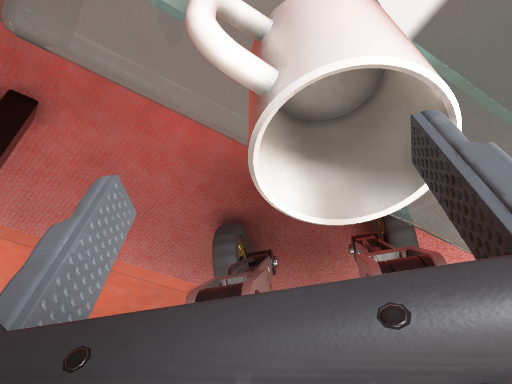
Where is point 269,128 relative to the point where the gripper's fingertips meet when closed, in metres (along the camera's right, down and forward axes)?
(0.004, -0.023, 0.047)

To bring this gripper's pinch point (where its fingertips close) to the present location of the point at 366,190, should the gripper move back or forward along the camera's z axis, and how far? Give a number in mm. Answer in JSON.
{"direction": "forward", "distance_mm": 32}

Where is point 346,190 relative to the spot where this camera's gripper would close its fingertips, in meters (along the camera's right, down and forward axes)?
(0.041, 0.009, 0.036)

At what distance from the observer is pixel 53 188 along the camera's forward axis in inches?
33.47

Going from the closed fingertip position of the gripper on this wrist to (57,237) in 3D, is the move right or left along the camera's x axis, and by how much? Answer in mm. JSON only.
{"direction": "left", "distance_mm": 64}

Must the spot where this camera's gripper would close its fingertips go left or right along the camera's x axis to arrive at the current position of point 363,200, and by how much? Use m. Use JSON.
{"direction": "right", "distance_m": 0.047}

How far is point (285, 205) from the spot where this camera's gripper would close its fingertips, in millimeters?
25

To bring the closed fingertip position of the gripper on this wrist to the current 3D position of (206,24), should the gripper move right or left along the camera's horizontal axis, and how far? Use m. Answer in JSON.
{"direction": "left", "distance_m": 0.019}

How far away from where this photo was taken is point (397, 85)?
19.5 cm

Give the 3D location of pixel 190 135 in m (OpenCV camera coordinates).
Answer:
(-0.127, -0.109, 0.765)

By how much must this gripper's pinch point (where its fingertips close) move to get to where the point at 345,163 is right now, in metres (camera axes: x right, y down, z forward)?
(0.043, -0.005, 0.049)

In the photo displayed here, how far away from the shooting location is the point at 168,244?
99.1cm

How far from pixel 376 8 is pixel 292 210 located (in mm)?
93

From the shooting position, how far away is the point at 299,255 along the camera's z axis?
1038 mm

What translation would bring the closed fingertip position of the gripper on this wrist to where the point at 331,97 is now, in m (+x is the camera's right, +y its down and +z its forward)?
(0.040, -0.043, 0.067)

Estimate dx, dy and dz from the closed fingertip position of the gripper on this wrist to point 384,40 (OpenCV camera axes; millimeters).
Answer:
(41, -42, -17)

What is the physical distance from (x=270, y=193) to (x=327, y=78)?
0.277 ft

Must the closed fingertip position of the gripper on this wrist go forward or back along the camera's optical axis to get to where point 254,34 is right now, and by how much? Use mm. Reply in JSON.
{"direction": "forward", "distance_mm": 25}

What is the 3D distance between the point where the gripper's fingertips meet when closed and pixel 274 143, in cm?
4.6

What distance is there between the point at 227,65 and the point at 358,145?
0.319 feet
